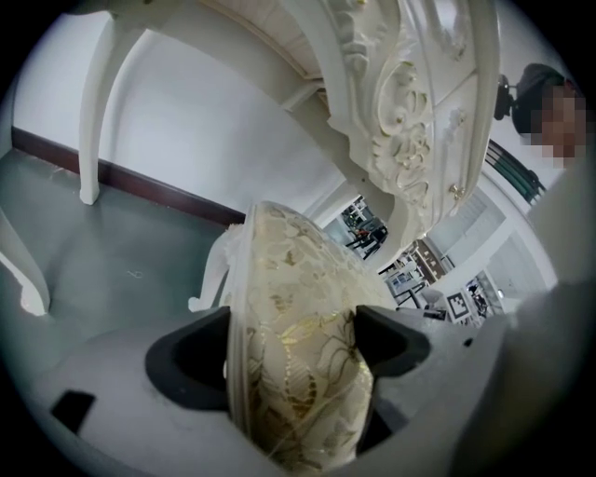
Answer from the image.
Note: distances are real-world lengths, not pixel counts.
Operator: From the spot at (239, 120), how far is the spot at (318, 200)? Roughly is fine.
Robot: The distance is about 49 centimeters.
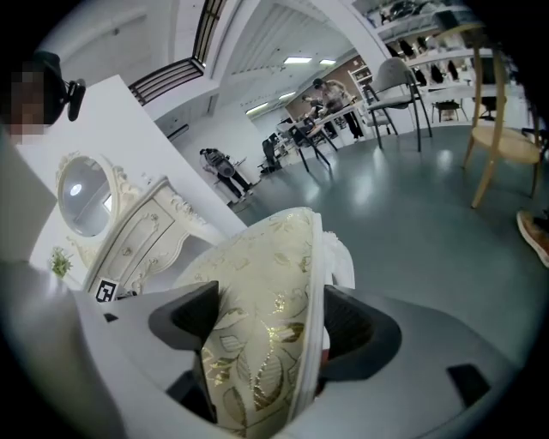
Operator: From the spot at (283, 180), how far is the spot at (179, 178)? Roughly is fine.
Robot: The distance is about 180 centimeters.
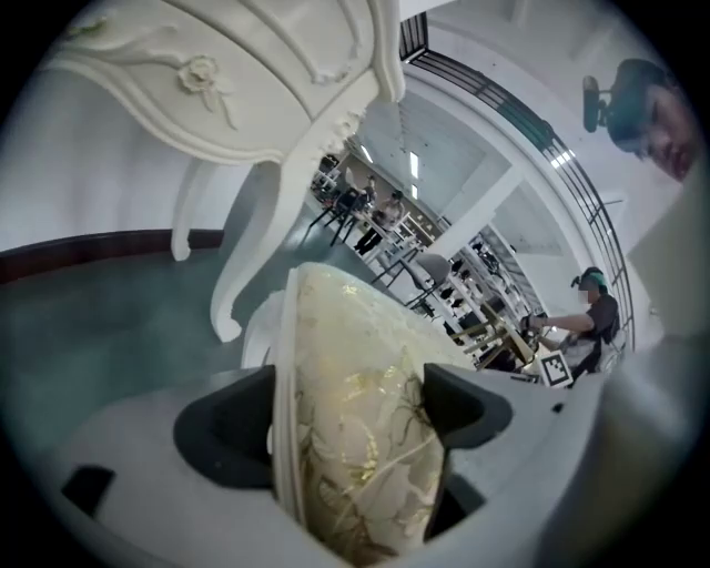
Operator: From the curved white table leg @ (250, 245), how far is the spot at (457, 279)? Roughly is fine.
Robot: The distance is about 249 centimeters.
